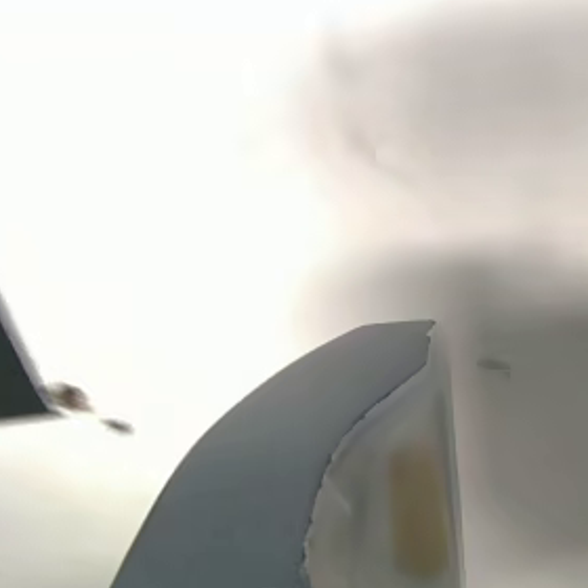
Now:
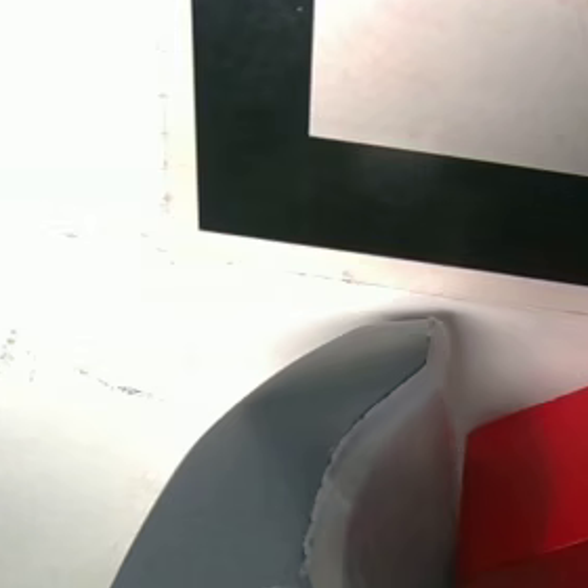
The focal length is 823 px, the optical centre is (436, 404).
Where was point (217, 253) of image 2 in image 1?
out of view
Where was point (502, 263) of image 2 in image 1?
out of view
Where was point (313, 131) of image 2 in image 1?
out of view
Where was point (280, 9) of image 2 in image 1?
out of view
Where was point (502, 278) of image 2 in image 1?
out of view
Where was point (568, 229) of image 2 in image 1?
out of view
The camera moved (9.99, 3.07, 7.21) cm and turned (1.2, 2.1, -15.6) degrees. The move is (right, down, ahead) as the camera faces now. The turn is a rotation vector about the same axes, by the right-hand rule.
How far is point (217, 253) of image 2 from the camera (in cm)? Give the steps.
Match in image 1: out of view, so can't triangulate
Depth by eye ≈ 14.0 cm
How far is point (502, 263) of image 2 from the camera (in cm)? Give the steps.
Match in image 1: out of view, so can't triangulate
Depth by eye ≈ 13.6 cm
